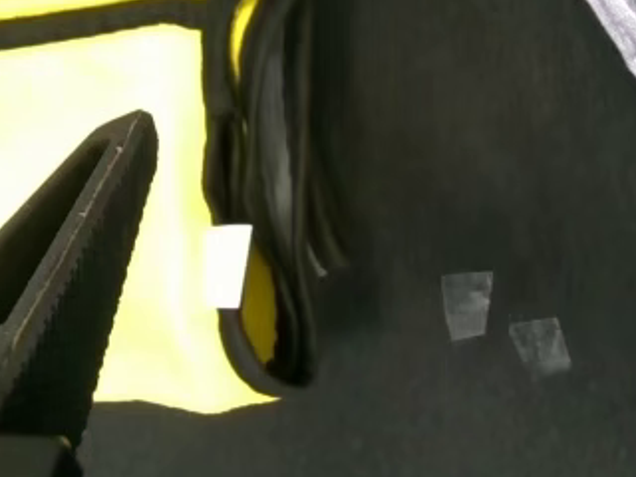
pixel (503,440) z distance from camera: 27.1 centimetres.
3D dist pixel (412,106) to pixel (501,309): 8.9 centimetres.
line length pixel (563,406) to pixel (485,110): 12.7 centimetres.
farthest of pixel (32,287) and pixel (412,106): Pixel (412,106).
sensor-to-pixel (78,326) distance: 9.0 centimetres.
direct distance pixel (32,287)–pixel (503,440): 23.3 centimetres.
